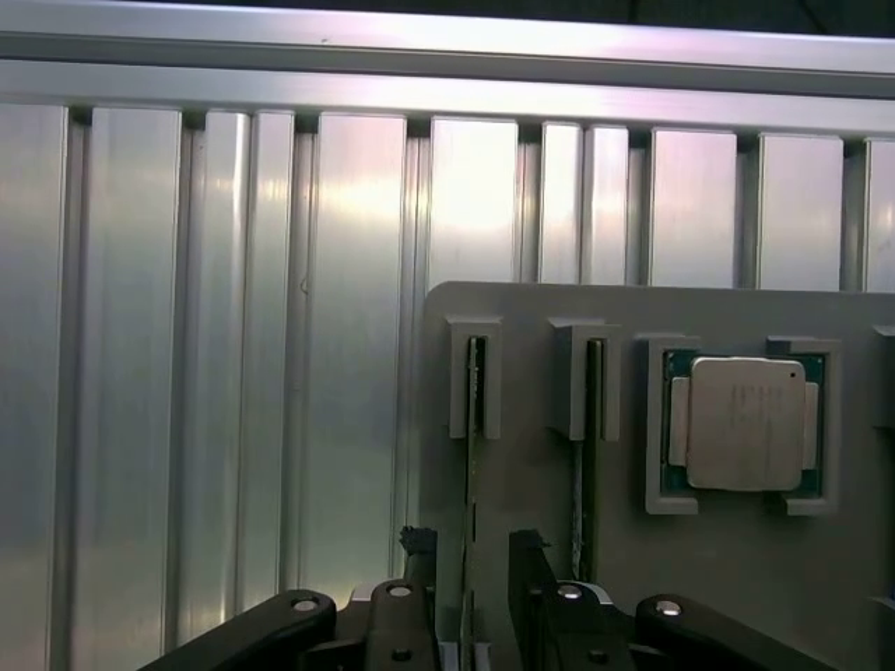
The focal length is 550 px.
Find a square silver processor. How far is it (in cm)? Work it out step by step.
Pixel: (747, 401)
Endpoints: (743, 491), (749, 358)
Apparent span = √((749 − 743)² + (491 − 358)²) = 133 px
Physical span ≈ 4.3 cm
Depth = focal length × physical span / apparent span = 550 × 4.3 / 133 = 17.8 cm
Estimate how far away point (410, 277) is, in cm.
19.6
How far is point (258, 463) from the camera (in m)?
0.194
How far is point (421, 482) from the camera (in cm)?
19.0
